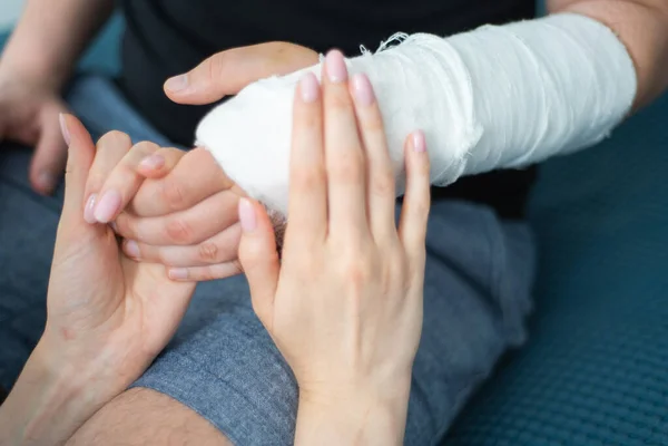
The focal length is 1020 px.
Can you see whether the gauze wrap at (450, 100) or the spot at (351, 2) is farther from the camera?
spot at (351, 2)

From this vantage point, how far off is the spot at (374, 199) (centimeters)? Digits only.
45.7

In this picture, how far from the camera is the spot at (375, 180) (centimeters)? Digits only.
45.5

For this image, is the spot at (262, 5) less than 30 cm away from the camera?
No.

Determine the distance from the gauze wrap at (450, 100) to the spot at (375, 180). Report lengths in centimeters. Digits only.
6.6

